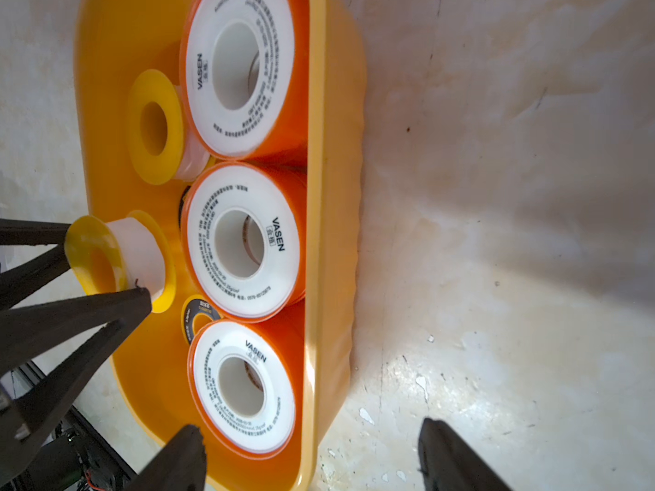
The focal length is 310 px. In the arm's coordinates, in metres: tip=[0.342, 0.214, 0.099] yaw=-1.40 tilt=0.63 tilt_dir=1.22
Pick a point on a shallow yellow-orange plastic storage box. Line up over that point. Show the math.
Shallow yellow-orange plastic storage box: at (128, 30)
Going straight down, the gripper lands at: (402, 341)
Error right in the picture ~ -0.148 m
Error up in the picture ~ 0.158 m
Picture right, in the arm's axes = (cos(yaw), sin(yaw)) = (cos(-1.40), sin(-1.40)) = (0.170, -0.985)
Picture up, in the arm's axes = (-sin(yaw), cos(yaw)) = (0.985, 0.170)
Move = error right * picture right + error up * picture up = -0.148 * (0.170, -0.985) + 0.158 * (0.985, 0.170) = (0.130, 0.173) m
New position = tip + move = (0.342, 0.214) + (0.130, 0.173) = (0.472, 0.387) m
Length of the move = sqrt(0.130**2 + 0.173**2) = 0.216 m
Lined up to begin with (within 0.02 m)? 0.216 >= 0.02, so no
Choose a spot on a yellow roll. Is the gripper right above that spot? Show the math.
Yellow roll: at (168, 153)
Going straight down, the gripper lands at: (402, 341)
Error right in the picture ~ -0.125 m
Error up in the picture ~ 0.095 m
Picture right, in the arm's axes = (cos(yaw), sin(yaw)) = (cos(-1.40), sin(-1.40)) = (0.170, -0.985)
Picture up, in the arm's axes = (-sin(yaw), cos(yaw)) = (0.985, 0.170)
Move = error right * picture right + error up * picture up = -0.125 * (0.170, -0.985) + 0.095 * (0.985, 0.170) = (0.072, 0.139) m
New position = tip + move = (0.342, 0.214) + (0.072, 0.139) = (0.414, 0.353) m
Length of the move = sqrt(0.072**2 + 0.139**2) = 0.157 m
Lined up (within 0.02 m)? 0.157 >= 0.02, so no
